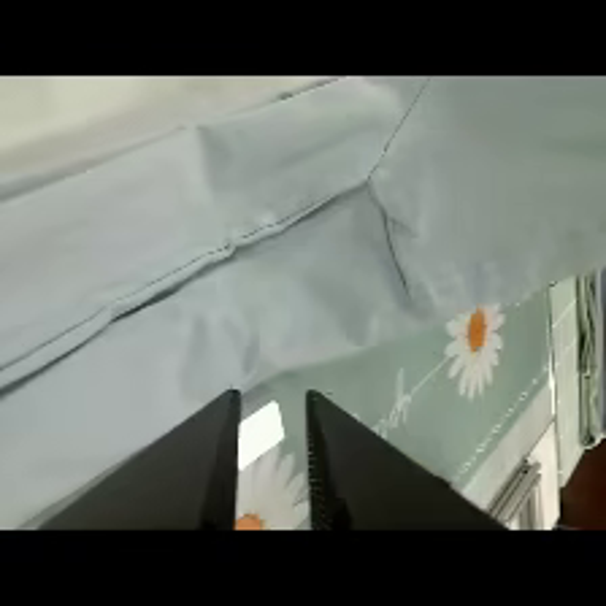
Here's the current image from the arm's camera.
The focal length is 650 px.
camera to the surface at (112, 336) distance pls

approximately 11.3in

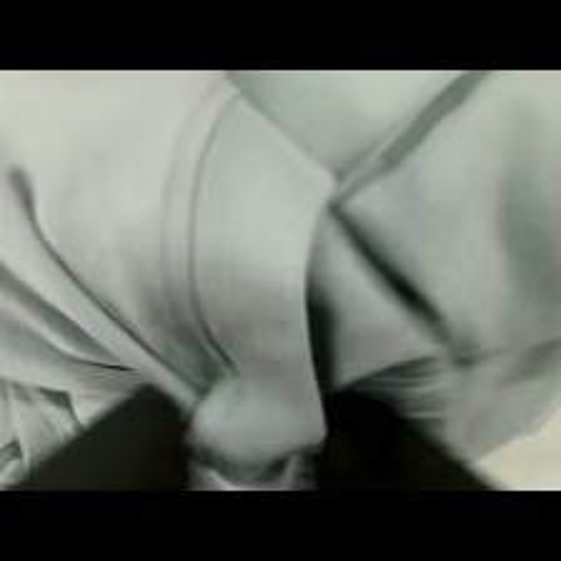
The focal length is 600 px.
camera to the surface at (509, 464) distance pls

approximately 7.2in

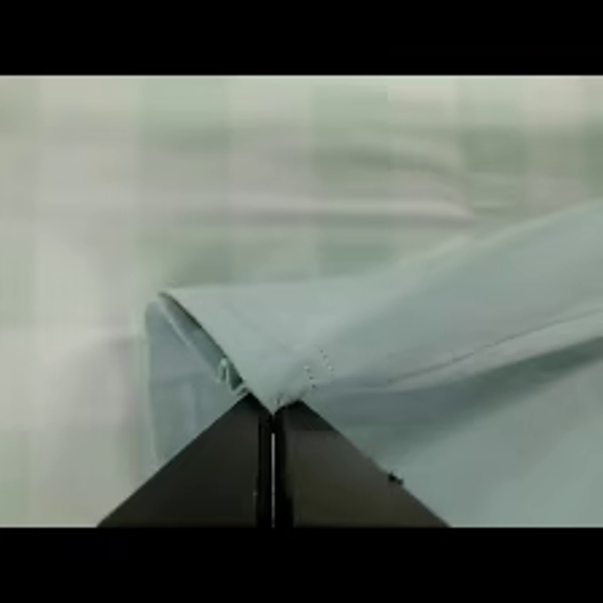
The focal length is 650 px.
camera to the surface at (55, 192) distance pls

approximately 10.0in

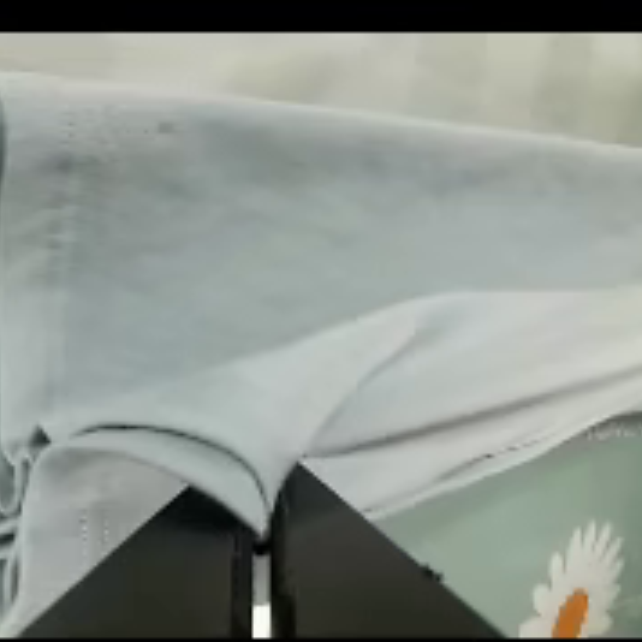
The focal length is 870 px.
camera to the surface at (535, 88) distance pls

approximately 14.3in

